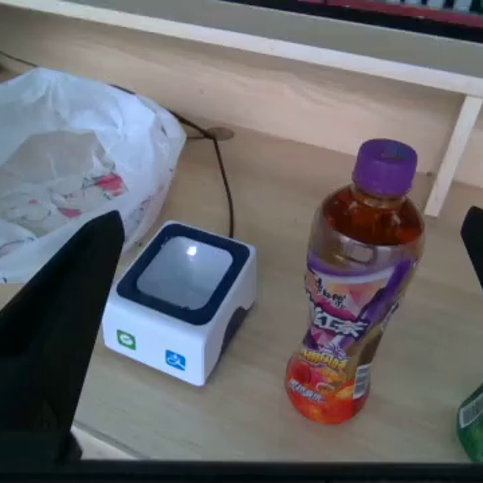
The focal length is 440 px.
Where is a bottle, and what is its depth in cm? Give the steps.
Pixel: (365, 246)
Opposite edges: (307, 271), (403, 290)
Size in the image = √((403 - 307)² + (290 - 271)²) = 98 px
Actual size ≈ 5.3 cm
Distance from the camera = focal length × actual size / size in the image = 440 × 5.3 / 98 = 23.8 cm
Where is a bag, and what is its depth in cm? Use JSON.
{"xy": [55, 152], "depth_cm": 60.4}
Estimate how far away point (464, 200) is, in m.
0.571
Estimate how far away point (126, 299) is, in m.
0.334
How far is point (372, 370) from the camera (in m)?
0.375
